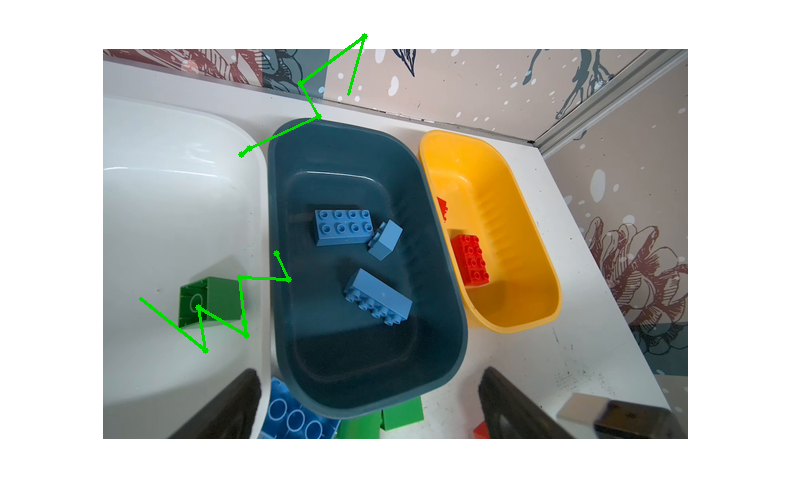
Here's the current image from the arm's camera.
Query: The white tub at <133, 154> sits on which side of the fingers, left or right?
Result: left
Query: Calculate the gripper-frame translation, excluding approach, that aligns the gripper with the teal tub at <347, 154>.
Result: 0.9 inches left / 2.3 inches up
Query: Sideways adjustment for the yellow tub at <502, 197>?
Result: 8.1 inches right
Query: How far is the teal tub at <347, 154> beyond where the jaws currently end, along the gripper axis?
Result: 8.9 inches
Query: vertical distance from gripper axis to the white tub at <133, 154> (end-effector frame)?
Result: 2.6 inches up
